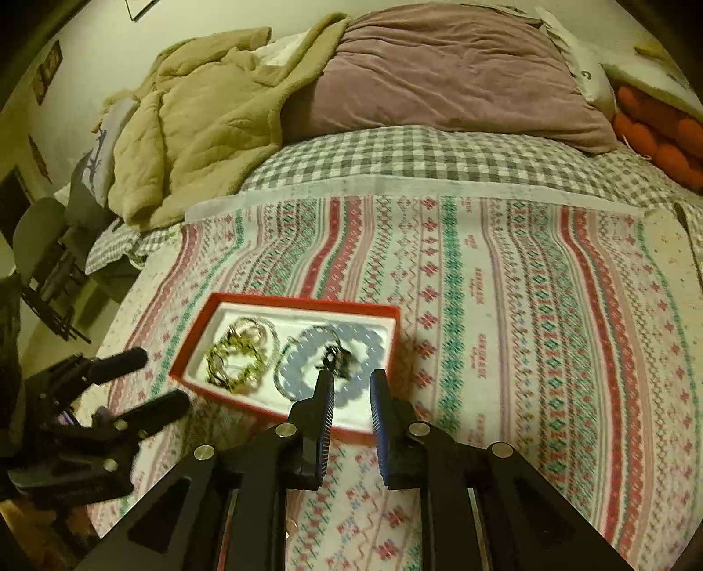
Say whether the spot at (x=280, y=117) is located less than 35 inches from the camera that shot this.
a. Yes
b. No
a

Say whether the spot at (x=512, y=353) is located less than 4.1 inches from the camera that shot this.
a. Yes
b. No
b

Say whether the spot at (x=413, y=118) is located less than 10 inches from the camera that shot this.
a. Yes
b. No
b

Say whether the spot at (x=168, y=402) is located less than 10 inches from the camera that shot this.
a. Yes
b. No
a

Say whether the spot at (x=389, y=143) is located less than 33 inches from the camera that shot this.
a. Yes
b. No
a

